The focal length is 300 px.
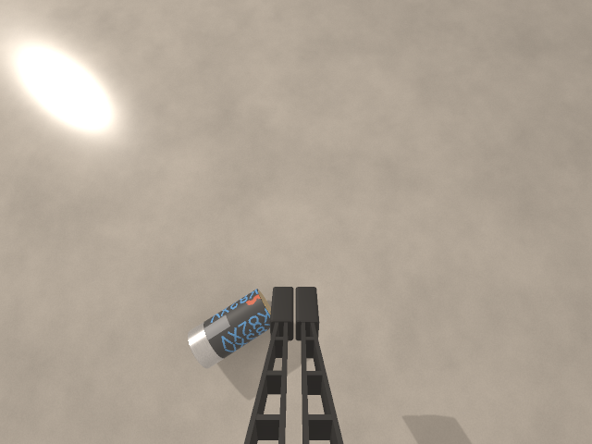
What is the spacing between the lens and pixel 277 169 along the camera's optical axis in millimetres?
234

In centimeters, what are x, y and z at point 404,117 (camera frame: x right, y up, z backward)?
(8.8, 8.5, -24.3)

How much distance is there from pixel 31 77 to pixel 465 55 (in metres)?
0.381

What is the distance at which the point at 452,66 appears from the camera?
0.838ft

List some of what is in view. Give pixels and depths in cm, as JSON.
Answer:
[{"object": "battery", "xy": [230, 329], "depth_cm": 17.8}]

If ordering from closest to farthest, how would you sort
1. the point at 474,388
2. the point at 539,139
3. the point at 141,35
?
the point at 474,388, the point at 539,139, the point at 141,35

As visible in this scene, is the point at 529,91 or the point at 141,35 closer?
the point at 529,91

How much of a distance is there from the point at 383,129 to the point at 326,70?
0.240ft

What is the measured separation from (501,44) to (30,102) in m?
0.411

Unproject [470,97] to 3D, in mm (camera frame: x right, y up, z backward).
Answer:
(144, 103, -247)

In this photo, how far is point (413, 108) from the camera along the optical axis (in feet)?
0.805

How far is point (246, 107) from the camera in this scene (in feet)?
0.820

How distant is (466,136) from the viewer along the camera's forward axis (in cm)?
23.7

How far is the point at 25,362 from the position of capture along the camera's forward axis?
0.201 metres

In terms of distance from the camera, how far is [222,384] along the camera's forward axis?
7.64 inches

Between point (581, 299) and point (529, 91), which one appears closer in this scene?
point (581, 299)

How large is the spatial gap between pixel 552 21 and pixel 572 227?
190 mm

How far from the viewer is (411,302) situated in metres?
0.205
